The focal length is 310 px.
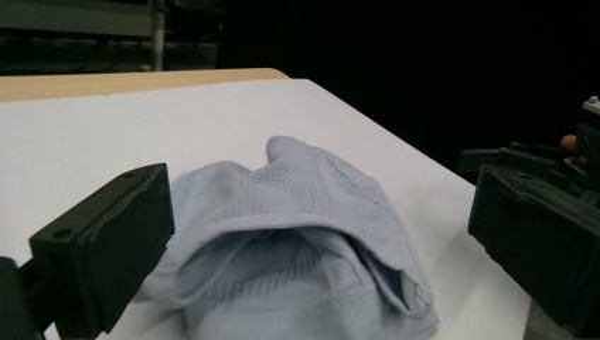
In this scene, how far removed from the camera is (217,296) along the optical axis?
0.589 ft

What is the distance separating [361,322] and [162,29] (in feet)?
5.870

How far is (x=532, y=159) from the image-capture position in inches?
11.74

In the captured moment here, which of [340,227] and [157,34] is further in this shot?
[157,34]

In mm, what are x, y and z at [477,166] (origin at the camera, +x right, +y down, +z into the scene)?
(190, -4, 327)

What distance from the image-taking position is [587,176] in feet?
0.874

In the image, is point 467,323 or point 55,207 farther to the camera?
point 467,323

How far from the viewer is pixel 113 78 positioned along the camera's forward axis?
43.7cm

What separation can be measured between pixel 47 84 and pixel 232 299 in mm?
375

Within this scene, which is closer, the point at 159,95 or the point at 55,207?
the point at 55,207

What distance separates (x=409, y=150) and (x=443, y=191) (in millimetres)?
107

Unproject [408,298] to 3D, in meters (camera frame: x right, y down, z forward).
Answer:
(0.066, 0.078, 0.187)

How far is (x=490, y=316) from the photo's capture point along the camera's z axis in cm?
29.2

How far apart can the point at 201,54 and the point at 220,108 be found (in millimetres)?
2079

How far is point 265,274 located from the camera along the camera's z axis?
0.185 metres

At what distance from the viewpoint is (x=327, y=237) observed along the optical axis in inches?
7.07

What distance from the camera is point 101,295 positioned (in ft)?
0.205
